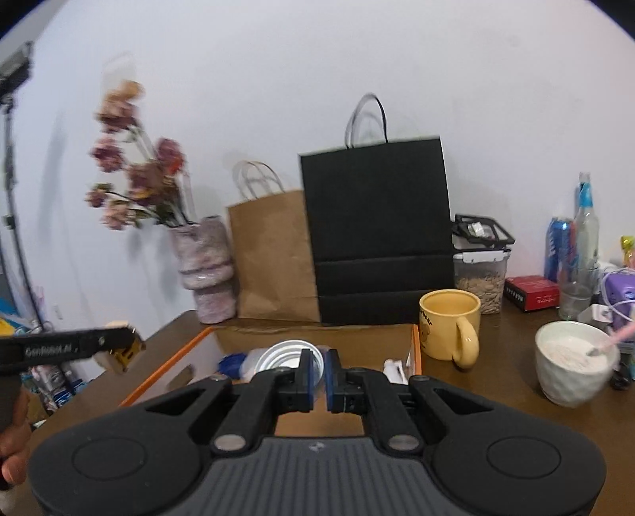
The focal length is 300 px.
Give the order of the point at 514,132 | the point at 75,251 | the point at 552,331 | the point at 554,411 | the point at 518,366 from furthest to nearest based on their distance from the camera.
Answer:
the point at 75,251
the point at 514,132
the point at 518,366
the point at 552,331
the point at 554,411

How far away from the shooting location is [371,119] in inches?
20.36

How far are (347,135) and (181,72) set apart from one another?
495 millimetres

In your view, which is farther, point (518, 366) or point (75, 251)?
point (75, 251)

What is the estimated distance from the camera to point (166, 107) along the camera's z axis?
0.61 metres

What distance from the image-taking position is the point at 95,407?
14.93 inches

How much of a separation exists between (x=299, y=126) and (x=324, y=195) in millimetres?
196

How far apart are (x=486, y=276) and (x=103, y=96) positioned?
1.23 meters

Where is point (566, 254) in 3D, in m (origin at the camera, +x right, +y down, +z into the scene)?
(0.501, -0.064, 0.439)

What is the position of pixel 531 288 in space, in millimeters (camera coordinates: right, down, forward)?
(409, 4, 461)

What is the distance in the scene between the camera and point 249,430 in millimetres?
61

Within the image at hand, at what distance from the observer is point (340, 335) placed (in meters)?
0.41

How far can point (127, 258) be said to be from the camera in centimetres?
84.0

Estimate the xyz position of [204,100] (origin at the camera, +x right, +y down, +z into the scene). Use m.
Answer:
(-0.282, -0.459, 0.585)

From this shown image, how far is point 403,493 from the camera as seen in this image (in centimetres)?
4.1

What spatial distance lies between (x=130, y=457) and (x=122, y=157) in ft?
2.46

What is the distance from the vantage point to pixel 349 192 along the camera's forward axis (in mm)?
486

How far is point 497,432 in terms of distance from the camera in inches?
2.11

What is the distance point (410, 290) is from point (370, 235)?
4.71 inches

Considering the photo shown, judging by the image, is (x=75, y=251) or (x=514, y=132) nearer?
(x=514, y=132)

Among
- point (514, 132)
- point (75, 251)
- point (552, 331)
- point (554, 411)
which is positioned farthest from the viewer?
point (75, 251)

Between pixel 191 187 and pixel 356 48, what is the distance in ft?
1.70
